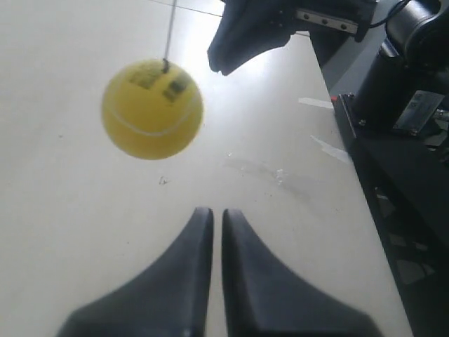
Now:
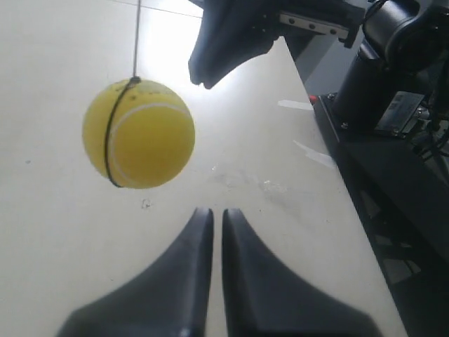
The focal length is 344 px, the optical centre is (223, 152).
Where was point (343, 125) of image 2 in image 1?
[361, 122]
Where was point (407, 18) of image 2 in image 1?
[427, 16]
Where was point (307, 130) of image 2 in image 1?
[325, 126]
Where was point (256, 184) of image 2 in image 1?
[269, 172]
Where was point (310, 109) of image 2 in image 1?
[330, 107]
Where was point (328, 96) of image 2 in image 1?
[348, 94]
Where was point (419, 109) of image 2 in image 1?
[440, 111]
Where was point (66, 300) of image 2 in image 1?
[86, 256]
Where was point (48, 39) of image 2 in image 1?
[86, 32]
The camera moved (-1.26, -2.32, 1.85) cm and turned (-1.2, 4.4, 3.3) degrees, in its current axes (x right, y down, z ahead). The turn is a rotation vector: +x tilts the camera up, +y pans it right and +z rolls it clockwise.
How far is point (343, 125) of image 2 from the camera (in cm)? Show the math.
Match in image 1: (361, 122)
Lens distortion: small
Without the rotation = (361, 122) rotated by (1.2, -4.4, -3.3) degrees = (329, 109)
Parallax in y = 109 - 125 = -16 px
Pixels from centre = 109 - 152 = -43 px
Depth = (focal length * move down - pixels from centre * move ahead) / parallax = (344 * (-2.32) - (-43) * 1.85) / (-16) = (-798.08 - (-79.55)) / (-16) = -718.53 / (-16) = 44.9 cm
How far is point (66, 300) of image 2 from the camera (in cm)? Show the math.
Match in image 1: (86, 256)
Lens distortion: small
Without the rotation = (86, 256) rotated by (1.2, -4.4, -3.3) degrees = (62, 260)
Parallax in y = 260 - 300 = -40 px
Pixels from centre = 260 - 152 = 108 px
Depth = (focal length * move down - pixels from centre * move ahead) / parallax = (344 * (-2.32) - 108 * 1.85) / (-40) = (-798.08 - 199.8) / (-40) = -997.88 / (-40) = 24.9 cm
